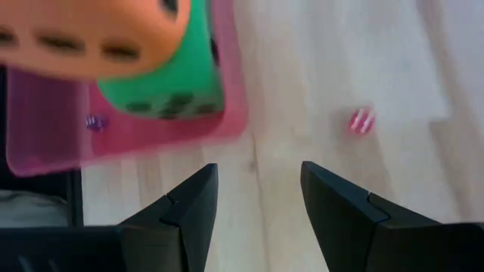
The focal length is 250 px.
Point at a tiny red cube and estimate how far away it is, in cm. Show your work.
Position in the image: (361, 120)
Edges: (359, 134), (365, 106)
Apparent size = sqrt((365 - 359)^2 + (134 - 106)^2) = 29 px
True size: about 2.0 cm
Distance = focal length * true size / apparent size = 250 * 2.0 / 29 = 17.2 cm
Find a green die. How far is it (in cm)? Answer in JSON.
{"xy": [167, 83], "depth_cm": 13.5}
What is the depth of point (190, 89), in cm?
14.1
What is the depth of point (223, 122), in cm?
20.4
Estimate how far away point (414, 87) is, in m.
0.16
